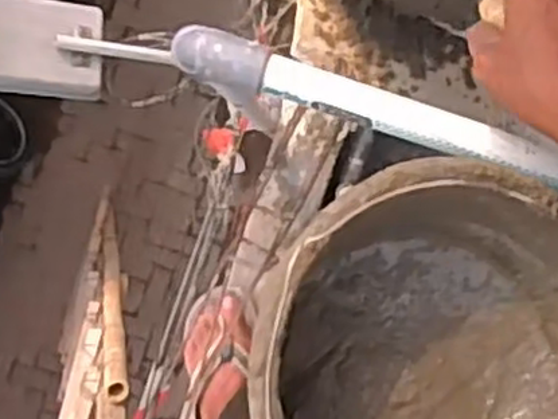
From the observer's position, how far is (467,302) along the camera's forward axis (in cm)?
58.3

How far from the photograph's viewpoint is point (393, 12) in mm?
1165

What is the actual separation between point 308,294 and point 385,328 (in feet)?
0.190

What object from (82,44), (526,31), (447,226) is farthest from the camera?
(82,44)

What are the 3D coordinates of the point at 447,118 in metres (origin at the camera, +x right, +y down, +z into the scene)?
(0.112, -0.060, 0.581)

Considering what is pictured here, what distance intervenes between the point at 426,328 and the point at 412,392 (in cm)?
4.4

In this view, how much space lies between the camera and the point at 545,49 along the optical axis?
1.581ft

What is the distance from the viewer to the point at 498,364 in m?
0.585

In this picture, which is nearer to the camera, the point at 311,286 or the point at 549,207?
the point at 549,207

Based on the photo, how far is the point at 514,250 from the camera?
21.97 inches

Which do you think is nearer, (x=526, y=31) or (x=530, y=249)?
(x=526, y=31)

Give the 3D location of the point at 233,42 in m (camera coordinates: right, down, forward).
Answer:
(-0.029, -0.108, 0.579)

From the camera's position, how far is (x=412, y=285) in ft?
1.918

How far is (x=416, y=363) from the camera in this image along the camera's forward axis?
574mm

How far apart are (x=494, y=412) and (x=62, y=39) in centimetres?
96.2

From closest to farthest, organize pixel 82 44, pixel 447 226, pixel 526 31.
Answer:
pixel 526 31
pixel 447 226
pixel 82 44

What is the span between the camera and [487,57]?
0.525 m

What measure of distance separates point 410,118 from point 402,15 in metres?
0.620

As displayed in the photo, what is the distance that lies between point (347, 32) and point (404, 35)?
0.086 metres

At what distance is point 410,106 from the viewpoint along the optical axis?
58.7 cm

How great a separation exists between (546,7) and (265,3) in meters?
0.993

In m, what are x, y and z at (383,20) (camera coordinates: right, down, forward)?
(0.139, -0.247, 1.155)
